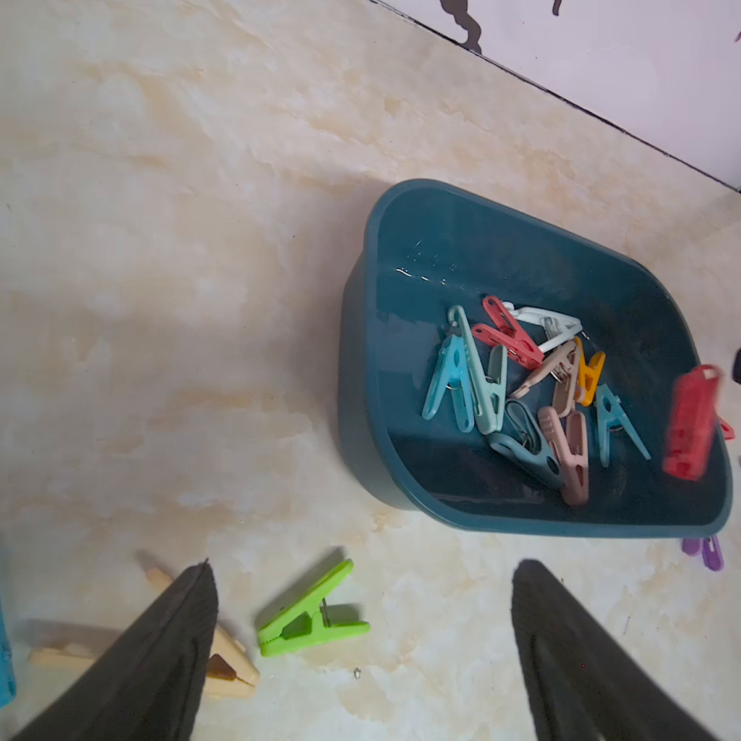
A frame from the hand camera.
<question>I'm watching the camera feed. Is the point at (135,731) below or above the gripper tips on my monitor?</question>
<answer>Below</answer>
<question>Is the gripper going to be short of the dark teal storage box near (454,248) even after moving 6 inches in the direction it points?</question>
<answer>Yep</answer>
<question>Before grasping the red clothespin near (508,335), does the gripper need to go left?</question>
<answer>Nope</answer>
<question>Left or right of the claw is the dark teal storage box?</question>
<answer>Right</answer>
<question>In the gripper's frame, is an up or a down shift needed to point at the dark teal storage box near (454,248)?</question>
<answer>Up</answer>
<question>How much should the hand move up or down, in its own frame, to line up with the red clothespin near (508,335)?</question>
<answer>Down 1.1 inches</answer>
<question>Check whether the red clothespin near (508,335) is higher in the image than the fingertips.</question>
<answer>Yep</answer>
